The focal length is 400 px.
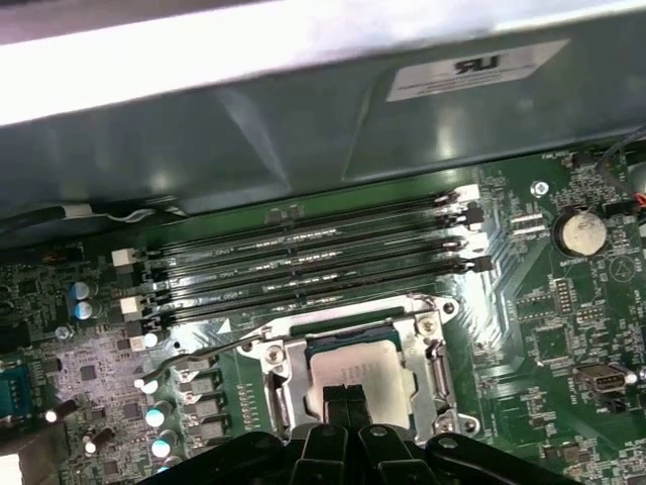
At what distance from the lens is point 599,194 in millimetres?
186

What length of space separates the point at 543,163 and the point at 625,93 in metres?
0.074

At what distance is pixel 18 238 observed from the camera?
0.521 ft

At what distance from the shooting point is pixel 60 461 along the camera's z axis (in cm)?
17.8

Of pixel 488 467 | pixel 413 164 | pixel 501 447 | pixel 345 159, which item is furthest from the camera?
pixel 501 447

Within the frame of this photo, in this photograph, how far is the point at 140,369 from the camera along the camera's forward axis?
18.4 centimetres

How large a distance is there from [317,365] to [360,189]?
0.081 m

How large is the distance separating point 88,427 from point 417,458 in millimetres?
161

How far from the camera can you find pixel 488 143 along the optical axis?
15.0 centimetres

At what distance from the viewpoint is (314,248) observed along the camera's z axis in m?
0.183

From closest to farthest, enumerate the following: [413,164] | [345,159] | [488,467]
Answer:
[488,467], [345,159], [413,164]

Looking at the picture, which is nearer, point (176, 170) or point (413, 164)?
point (176, 170)

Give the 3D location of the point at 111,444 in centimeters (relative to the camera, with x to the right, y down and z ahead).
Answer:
(-9.7, 9.1, 18.3)

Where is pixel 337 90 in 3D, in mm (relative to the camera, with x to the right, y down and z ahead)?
(3, -29, 74)

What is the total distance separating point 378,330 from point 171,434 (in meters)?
0.106

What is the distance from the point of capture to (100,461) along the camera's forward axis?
0.183 m

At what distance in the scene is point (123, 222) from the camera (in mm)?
176

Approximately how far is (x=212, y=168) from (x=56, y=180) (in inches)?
1.61

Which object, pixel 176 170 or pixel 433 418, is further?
pixel 433 418

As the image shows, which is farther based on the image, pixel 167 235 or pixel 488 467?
pixel 167 235

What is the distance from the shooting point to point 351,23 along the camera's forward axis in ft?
0.199

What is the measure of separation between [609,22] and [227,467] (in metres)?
0.115

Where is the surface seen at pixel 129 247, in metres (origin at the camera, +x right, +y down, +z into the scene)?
(-0.088, 0.000, 0.184)
